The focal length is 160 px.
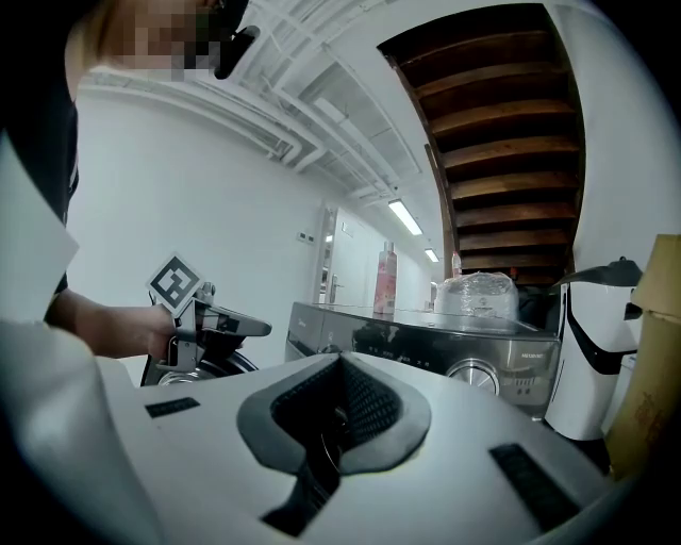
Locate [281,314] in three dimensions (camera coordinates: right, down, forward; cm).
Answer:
(-59.2, 39.2, 149.5)

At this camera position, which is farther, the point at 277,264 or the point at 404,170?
the point at 404,170

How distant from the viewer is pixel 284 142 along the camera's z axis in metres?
1.298

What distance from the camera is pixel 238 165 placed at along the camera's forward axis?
1.171 metres

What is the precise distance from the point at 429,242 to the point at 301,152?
336.7 cm

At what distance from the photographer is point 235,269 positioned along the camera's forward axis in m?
1.198

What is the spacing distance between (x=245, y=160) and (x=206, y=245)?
88.9 cm

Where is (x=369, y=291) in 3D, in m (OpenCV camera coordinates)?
(0.443, 0.267, 2.544)

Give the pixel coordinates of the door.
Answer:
[216, 370]

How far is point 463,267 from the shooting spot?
1.536 metres

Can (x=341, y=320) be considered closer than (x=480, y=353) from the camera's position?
No

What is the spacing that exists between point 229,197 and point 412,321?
1588mm

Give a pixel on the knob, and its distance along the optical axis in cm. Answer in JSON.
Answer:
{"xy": [472, 376], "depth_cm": 12.5}

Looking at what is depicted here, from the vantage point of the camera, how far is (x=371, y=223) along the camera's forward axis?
2693 millimetres

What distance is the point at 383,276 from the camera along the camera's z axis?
1.440 ft

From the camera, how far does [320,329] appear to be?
34.2cm

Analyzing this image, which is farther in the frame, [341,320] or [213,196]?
[213,196]

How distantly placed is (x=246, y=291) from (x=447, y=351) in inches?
57.11

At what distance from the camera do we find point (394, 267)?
454 millimetres
